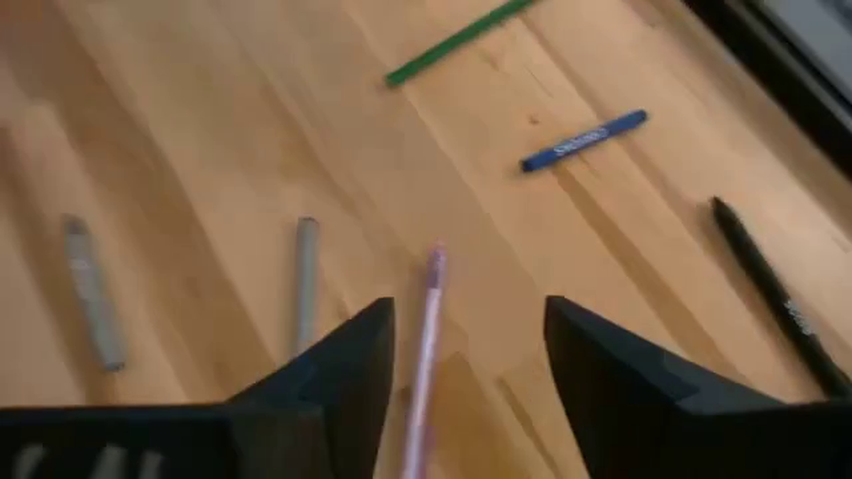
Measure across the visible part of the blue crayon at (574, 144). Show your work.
Physical span ≈ 8.1 cm
Endpoints: (521, 168), (646, 113)
Span in the image = sqrt((646 - 521)^2 + (168 - 113)^2) = 137 px
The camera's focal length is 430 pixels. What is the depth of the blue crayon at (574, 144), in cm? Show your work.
Distance from the camera = focal length * physical span / span in the image = 430 * 8.1 / 137 = 25.4 cm
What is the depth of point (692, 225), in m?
0.235
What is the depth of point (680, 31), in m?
0.265
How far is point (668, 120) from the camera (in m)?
0.250
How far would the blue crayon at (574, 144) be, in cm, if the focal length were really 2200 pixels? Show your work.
Distance from the camera = focal length * physical span / span in the image = 2200 * 8.1 / 137 = 130.1 cm
